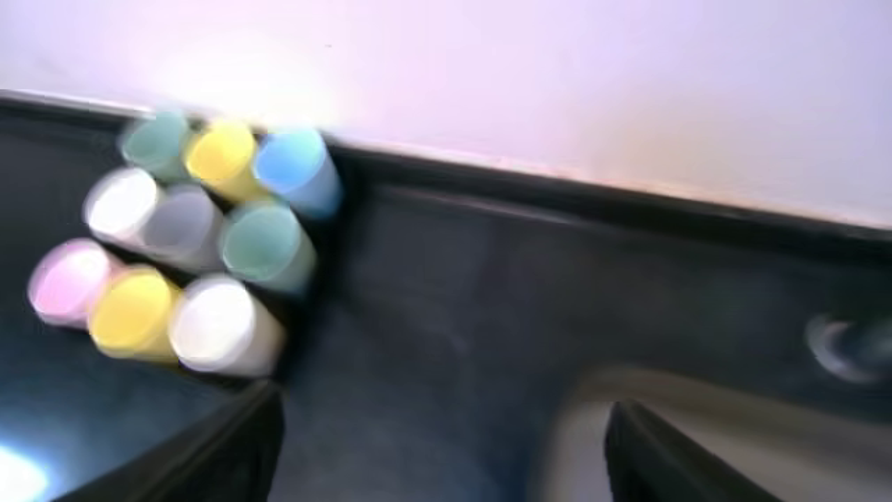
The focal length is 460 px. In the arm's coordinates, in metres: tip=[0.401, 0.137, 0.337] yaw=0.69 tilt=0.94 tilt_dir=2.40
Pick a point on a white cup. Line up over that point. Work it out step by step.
White cup: at (216, 324)
Going straight down, the gripper lands at: (515, 454)
Gap right in the picture ~ -0.243 m
Gap up in the picture ~ 0.095 m
Picture right, in the arm's axes = (cos(yaw), sin(yaw)) = (cos(0.69), sin(0.69)) = (0.771, 0.637)
Picture up, in the arm's axes = (-sin(yaw), cos(yaw)) = (-0.637, 0.771)
Move = gap right * picture right + gap up * picture up = -0.243 * (0.771, 0.637) + 0.095 * (-0.637, 0.771) = (-0.248, -0.082) m
Goal = tip + move = (0.401, 0.137) + (-0.248, -0.082) = (0.153, 0.055) m
Length of the move = sqrt((-0.248)**2 + (-0.082)**2) = 0.261 m
Lined up before the move (within 0.02 m)? 0.261 >= 0.02, so no
